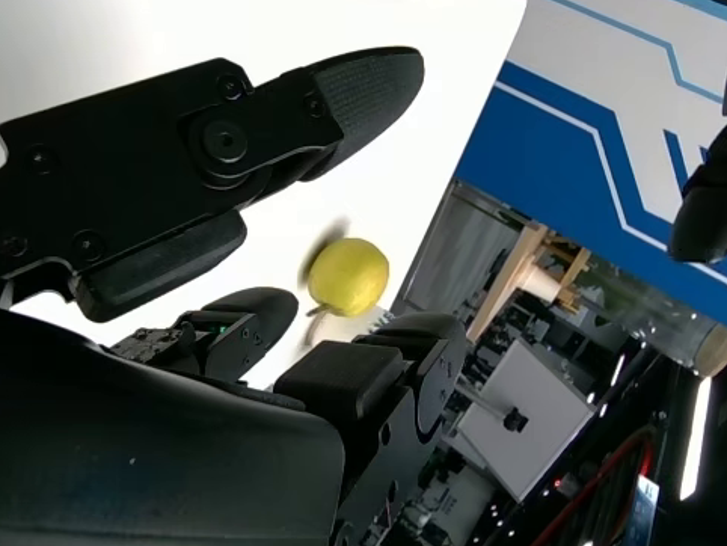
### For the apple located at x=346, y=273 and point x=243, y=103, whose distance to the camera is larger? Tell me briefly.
The apple located at x=346, y=273, by depth.

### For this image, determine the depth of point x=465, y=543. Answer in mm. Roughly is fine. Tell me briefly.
5025 millimetres, roughly.

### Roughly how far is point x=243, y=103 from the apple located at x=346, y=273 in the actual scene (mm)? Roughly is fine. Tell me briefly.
I'd say 441 millimetres.

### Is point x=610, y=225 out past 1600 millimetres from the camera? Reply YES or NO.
NO

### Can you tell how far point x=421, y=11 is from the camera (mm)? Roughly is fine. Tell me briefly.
It's 388 millimetres away.

